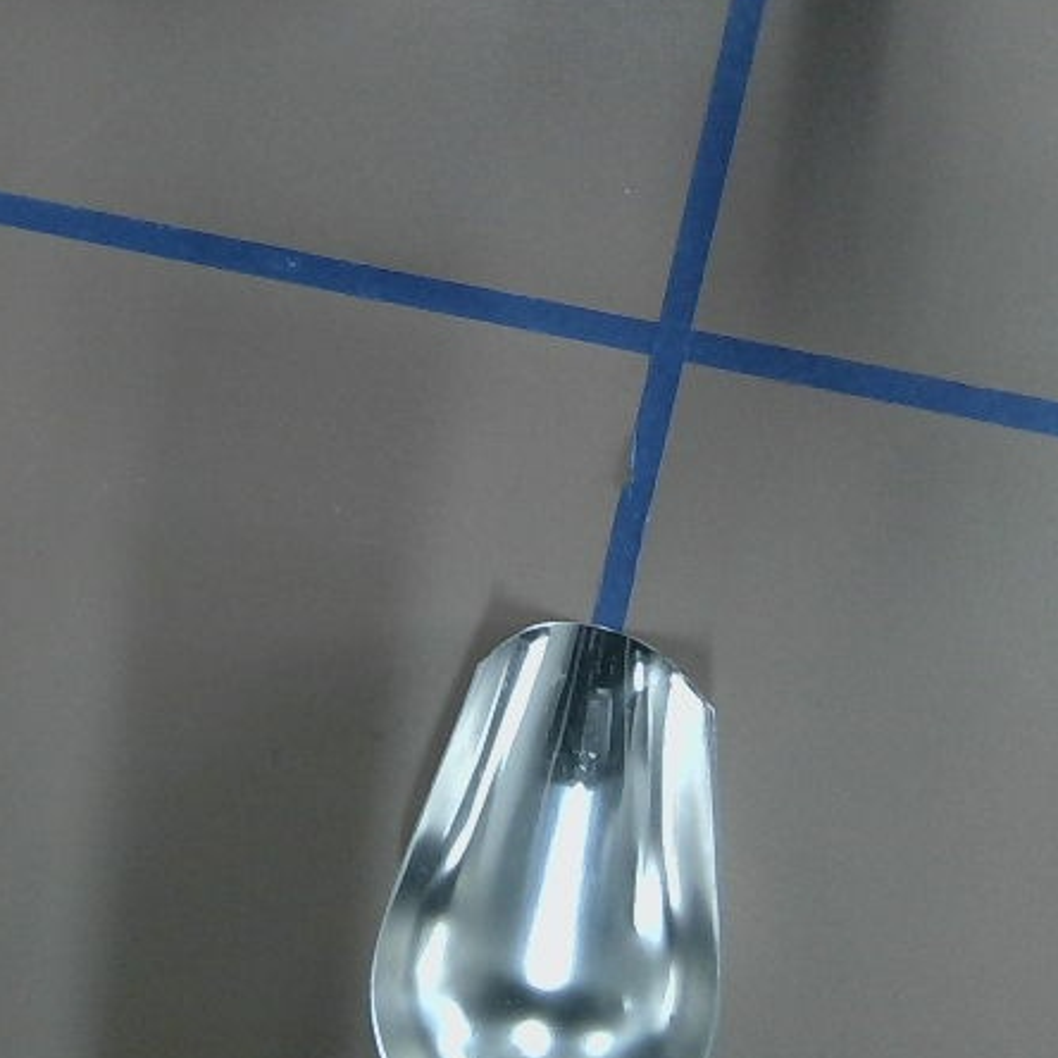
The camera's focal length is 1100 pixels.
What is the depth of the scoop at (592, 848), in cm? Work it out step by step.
Actual size: about 8.9 cm
Edge pixels: (411, 848), (713, 848)
Apparent size = 713 - 411 = 302 px
Distance = focal length * actual size / apparent size = 1100 * 8.9 / 302 = 32.4 cm
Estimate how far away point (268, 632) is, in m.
0.35
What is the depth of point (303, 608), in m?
0.34
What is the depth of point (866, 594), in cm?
33.2
